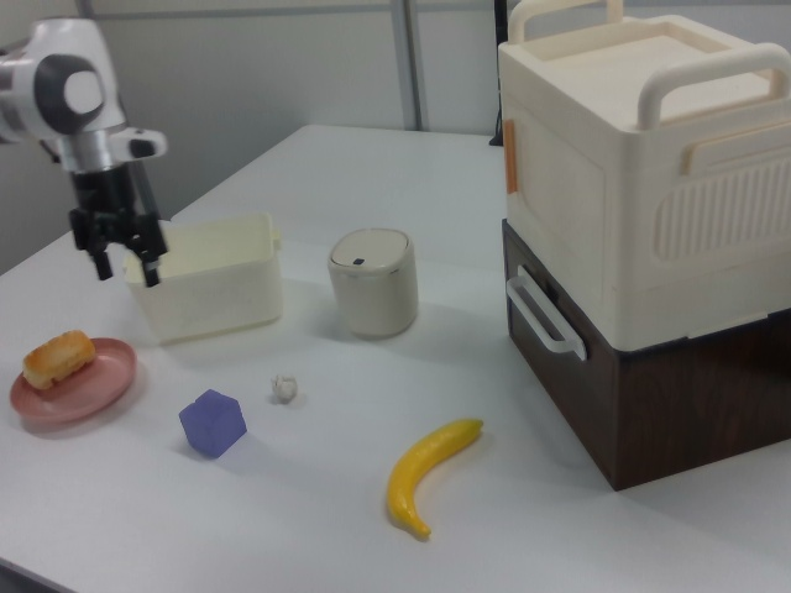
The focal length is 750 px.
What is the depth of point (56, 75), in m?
0.826
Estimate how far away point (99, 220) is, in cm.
101.3
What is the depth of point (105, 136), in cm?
93.7
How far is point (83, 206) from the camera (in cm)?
97.7
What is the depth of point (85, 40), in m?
0.896
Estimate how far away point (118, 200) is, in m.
0.975
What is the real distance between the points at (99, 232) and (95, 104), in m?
0.199
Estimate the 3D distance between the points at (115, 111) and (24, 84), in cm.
14.5
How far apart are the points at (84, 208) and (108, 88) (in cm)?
15.8
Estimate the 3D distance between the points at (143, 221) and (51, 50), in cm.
23.0
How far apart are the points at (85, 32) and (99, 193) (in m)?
0.195
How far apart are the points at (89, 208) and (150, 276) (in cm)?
11.7
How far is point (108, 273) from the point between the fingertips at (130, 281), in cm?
4.4
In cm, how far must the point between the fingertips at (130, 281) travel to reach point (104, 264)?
4.8
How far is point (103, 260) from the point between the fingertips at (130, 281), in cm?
5.2
